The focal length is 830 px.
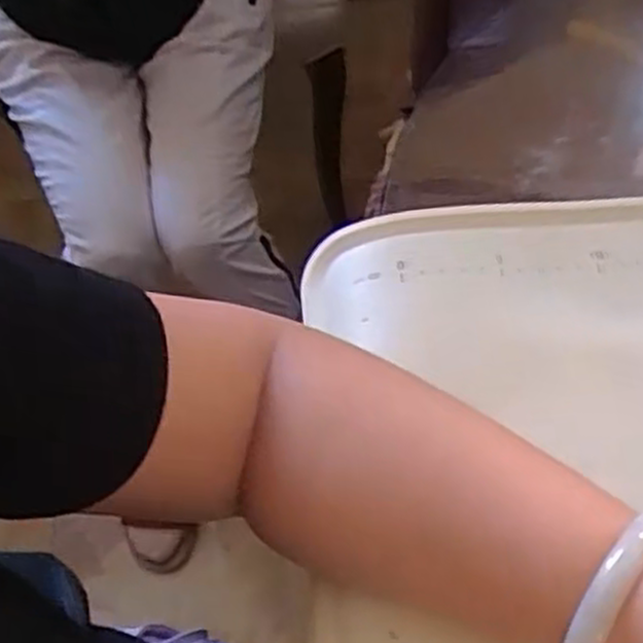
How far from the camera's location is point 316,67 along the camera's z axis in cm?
125.5

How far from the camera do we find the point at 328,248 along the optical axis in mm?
437

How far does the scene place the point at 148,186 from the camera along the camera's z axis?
926 millimetres

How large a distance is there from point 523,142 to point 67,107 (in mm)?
603

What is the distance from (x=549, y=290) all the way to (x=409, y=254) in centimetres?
7.2

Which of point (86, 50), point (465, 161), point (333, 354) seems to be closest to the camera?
point (333, 354)

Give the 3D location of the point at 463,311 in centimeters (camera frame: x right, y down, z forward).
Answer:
(7.0, -0.5, 40.7)

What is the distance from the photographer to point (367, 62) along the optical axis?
1.459 meters

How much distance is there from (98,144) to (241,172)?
0.150m

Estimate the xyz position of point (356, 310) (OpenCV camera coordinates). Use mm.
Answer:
(18, -5, 418)

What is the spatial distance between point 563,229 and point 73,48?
0.708m

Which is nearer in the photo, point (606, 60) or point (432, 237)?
point (432, 237)

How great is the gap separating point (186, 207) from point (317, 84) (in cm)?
46.7

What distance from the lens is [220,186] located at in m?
0.920

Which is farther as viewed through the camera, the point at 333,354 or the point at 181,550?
the point at 181,550

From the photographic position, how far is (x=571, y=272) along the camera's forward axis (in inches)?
16.33

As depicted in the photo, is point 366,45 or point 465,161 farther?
point 366,45

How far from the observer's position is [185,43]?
93.8 cm

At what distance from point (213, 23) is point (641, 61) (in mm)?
574

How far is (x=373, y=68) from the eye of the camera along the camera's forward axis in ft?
4.788

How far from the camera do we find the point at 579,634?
25.3cm

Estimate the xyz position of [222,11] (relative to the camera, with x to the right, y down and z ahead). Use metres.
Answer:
(-0.105, -0.331, 0.945)

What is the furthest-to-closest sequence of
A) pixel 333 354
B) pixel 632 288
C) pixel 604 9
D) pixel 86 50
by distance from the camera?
pixel 86 50, pixel 604 9, pixel 632 288, pixel 333 354
